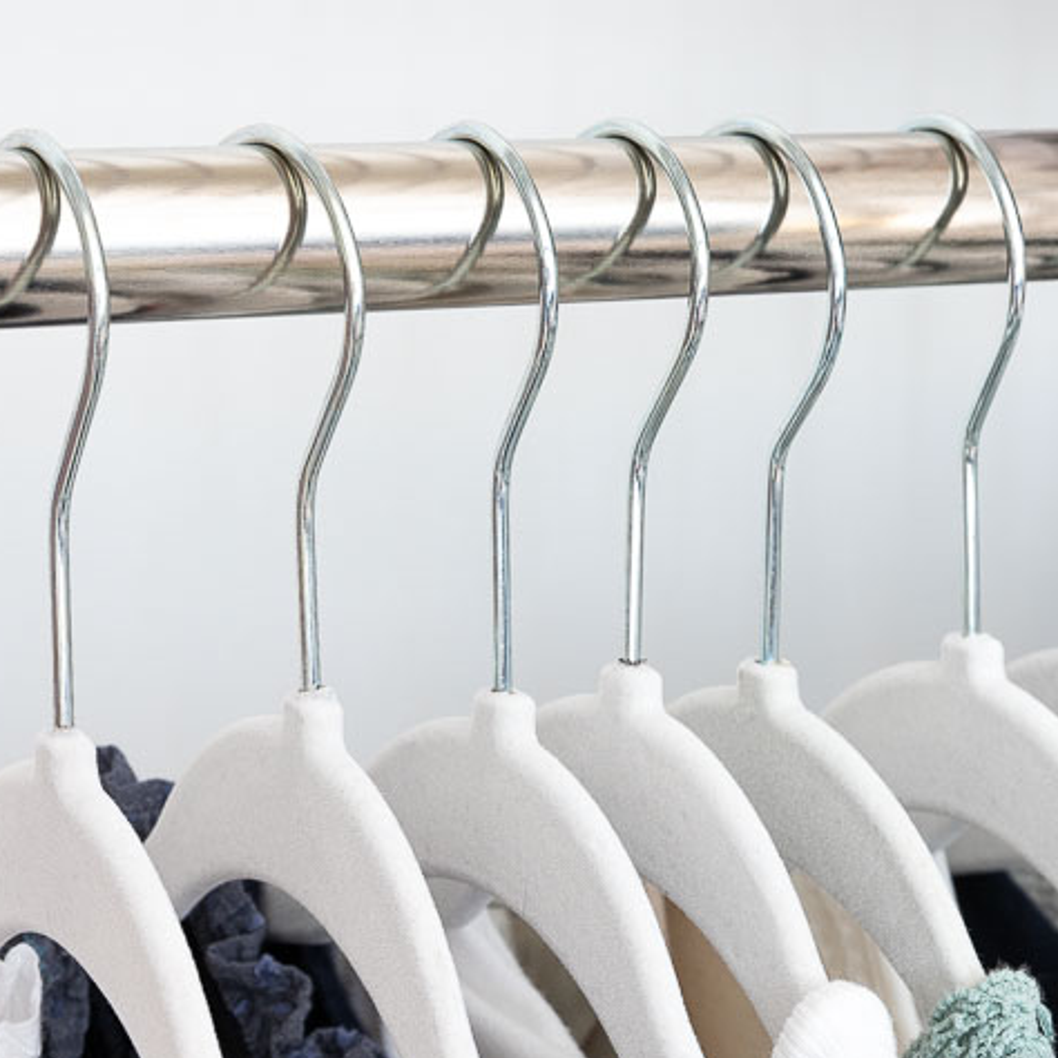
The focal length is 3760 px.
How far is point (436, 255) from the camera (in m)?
0.73
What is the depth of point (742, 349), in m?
1.14
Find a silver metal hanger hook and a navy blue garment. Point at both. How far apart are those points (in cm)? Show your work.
Silver metal hanger hook: pixel (94, 373), depth ≈ 71.0 cm
Navy blue garment: pixel (253, 1034), depth ≈ 81.5 cm
Gap across the image ≈ 13.0 cm
Depth gap = 81.5 − 71.0 = 10.5 cm
Distance = √(gap across the image² + depth gap²) = √(13.0² + 10.5²) = 16.7 cm
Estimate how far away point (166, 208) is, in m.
0.70
